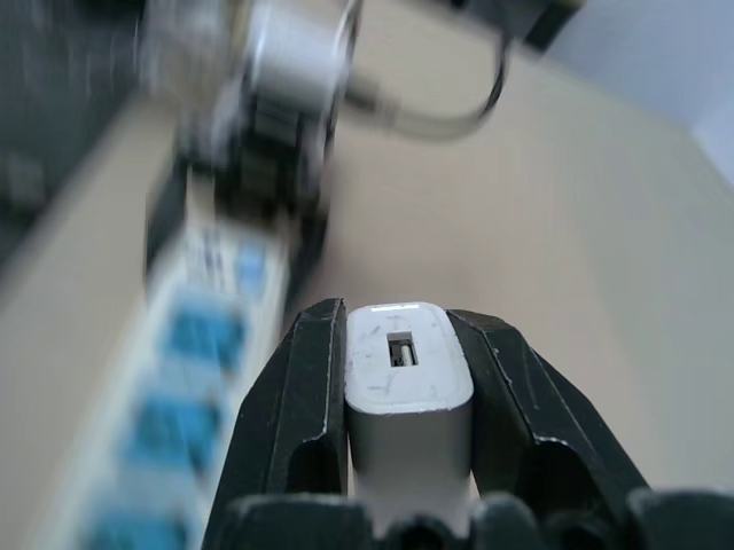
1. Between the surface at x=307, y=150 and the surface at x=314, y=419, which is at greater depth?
surface at x=307, y=150
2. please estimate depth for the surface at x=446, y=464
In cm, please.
7.7
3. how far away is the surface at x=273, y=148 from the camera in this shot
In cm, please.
22.2
